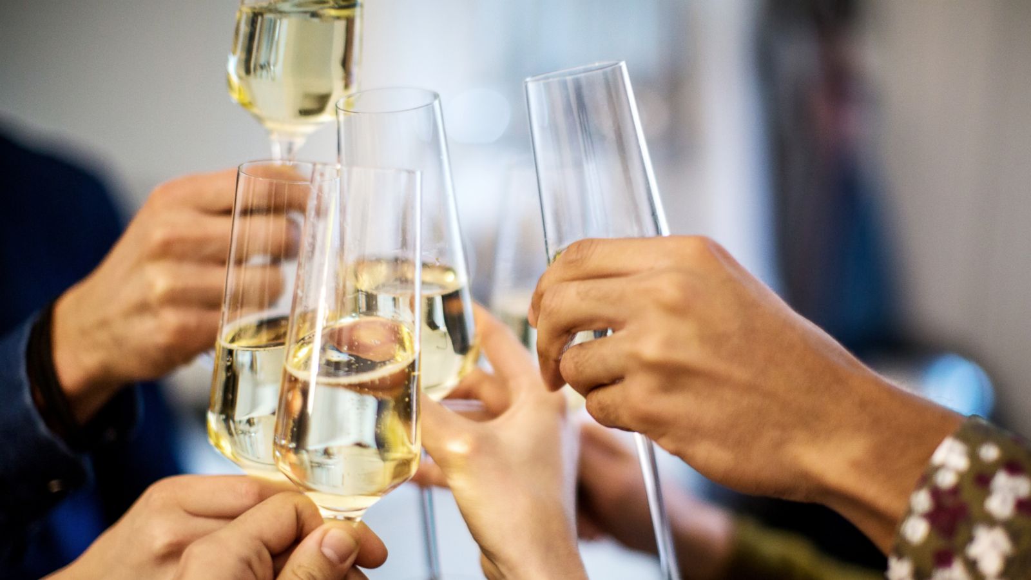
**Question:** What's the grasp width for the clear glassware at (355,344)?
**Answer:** 5.8 cm, roughly.

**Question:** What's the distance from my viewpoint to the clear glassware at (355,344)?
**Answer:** The depth is 48.9 cm.

